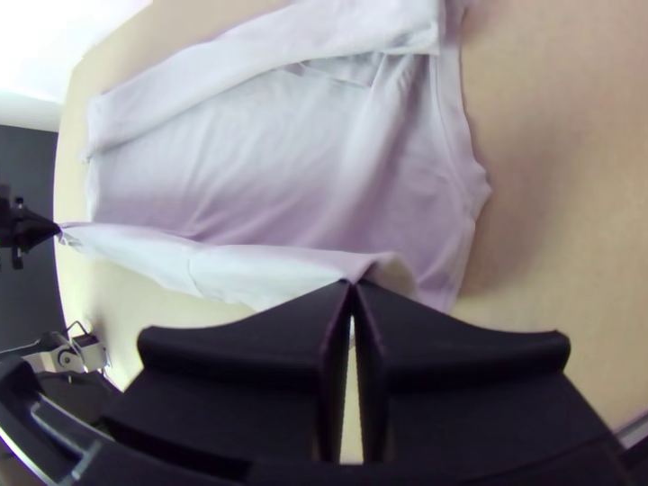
- Find the distance between point (502, 102) and point (545, 220). (in m)
- 0.099 meters
- For the log: distance between point (572, 359) and point (301, 175)? (in m)
- 0.296 meters
- Point (545, 220) — depth? (in m)
- 0.192 meters
- distance from point (374, 54) to point (523, 47)? (in m)
- 0.132 meters
- Say the depth of point (430, 271). (in m)
- 0.223 meters
- camera to point (572, 359) distance pls
(in m)
- 0.189 meters
- Point (523, 47) is how far from the camera? (in m)
- 0.177 meters
